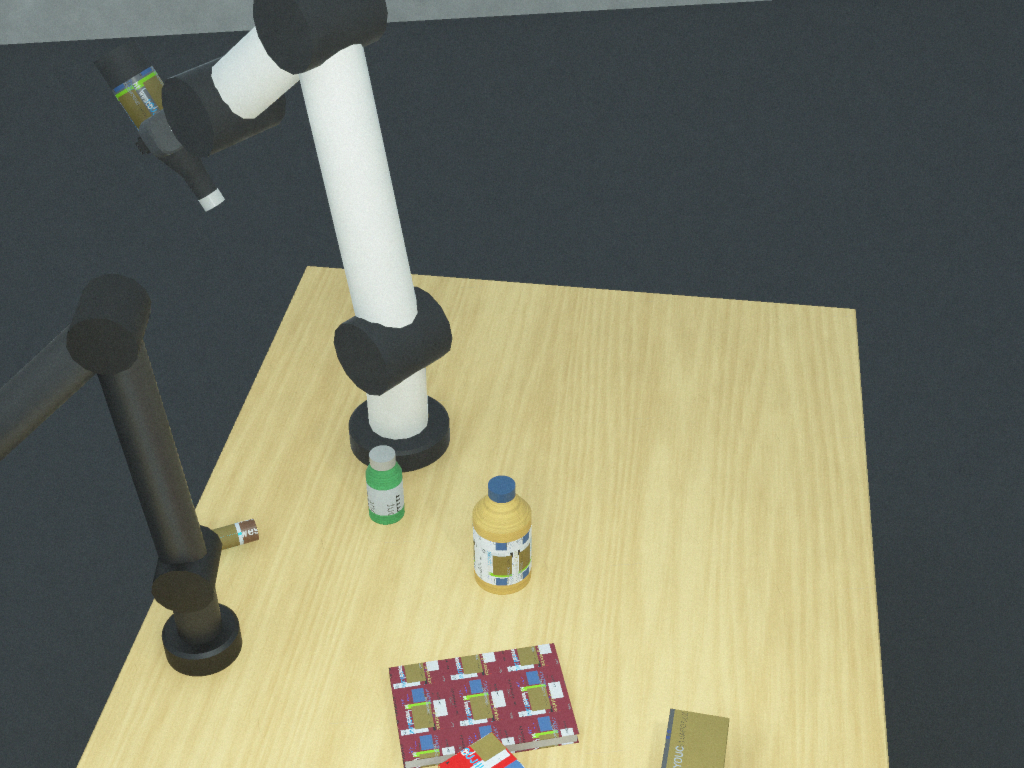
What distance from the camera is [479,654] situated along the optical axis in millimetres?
1507

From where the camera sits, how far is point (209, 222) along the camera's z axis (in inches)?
131.64

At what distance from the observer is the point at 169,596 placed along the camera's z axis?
1.433 m

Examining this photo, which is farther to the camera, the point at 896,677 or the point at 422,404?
the point at 896,677

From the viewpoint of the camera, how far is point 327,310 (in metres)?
2.021

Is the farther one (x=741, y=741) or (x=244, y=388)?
(x=244, y=388)

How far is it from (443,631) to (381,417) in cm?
30.3

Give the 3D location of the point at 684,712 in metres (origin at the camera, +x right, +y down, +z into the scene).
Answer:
(0.165, 0.315, 1.367)

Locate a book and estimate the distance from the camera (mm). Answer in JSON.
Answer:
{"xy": [481, 704], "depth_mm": 1455}

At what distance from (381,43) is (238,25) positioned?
1.412ft

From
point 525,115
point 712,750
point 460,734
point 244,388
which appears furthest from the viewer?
point 525,115

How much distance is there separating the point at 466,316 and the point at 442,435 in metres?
0.297

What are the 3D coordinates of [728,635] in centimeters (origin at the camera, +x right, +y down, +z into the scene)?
(23.4, 27.2, 154.5)

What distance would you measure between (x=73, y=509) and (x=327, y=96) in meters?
1.341

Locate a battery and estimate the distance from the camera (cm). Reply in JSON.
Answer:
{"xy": [237, 533], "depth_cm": 163.9}

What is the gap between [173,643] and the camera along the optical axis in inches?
58.83

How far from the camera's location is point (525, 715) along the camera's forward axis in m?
1.444

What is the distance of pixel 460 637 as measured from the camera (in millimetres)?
1545

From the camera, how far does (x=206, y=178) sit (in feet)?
6.109
